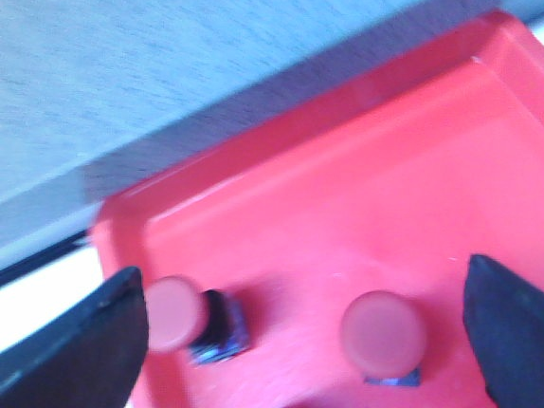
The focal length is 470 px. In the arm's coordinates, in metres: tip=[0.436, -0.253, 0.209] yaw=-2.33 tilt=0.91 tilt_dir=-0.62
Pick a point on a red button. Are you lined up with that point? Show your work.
Red button: pixel (384, 336)
Where the gripper would land if it went straight down: (355, 365)
Error right in the image ≈ 0.014 m
Error up in the image ≈ 0.012 m
Image right, in the arm's axes = (cos(yaw), sin(yaw)) = (cos(-2.33), sin(-2.33)) = (-0.688, -0.725)
Image up, in the arm's axes = (-sin(yaw), cos(yaw)) = (0.725, -0.688)
Move = error right · image right + error up · image up = 0.014 · (-0.688, -0.725) + 0.012 · (0.725, -0.688) = (-0.001, -0.018) m
Goal = tip + move = (0.436, -0.253) + (-0.001, -0.018) = (0.435, -0.271) m
Length of the move = √((-0.001)² + (-0.018)²) = 0.018 m
Lined up (within 0.02 m)? 0.018 < 0.02, so yes
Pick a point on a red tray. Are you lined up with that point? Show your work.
Red tray: pixel (462, 149)
Where the gripper would land if it went straight down: (355, 365)
Error right in the image ≈ 0.077 m
Error up in the image ≈ 0.143 m
Image right, in the arm's axes = (cos(yaw), sin(yaw)) = (cos(-2.33), sin(-2.33)) = (-0.688, -0.725)
Image up, in the arm's axes = (-sin(yaw), cos(yaw)) = (0.725, -0.688)
Move = error right · image right + error up · image up = 0.077 · (-0.688, -0.725) + 0.143 · (0.725, -0.688) = (0.051, -0.154) m
Goal = tip + move = (0.436, -0.253) + (0.051, -0.154) = (0.487, -0.407) m
Length of the move = √(0.051² + (-0.154)²) = 0.162 m
Lined up (within 0.02 m)? 0.162 ≥ 0.02, so no
